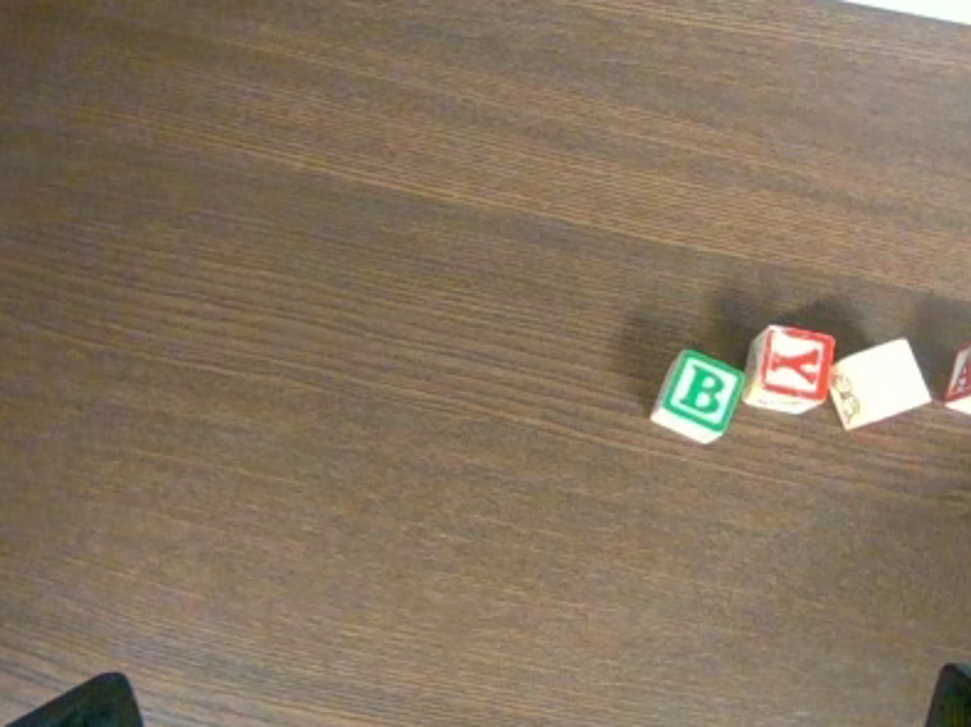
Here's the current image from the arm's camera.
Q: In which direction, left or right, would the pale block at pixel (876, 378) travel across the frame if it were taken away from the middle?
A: right
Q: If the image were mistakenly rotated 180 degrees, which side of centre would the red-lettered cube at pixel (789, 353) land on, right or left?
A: left
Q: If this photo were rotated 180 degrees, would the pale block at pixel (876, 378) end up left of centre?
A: yes
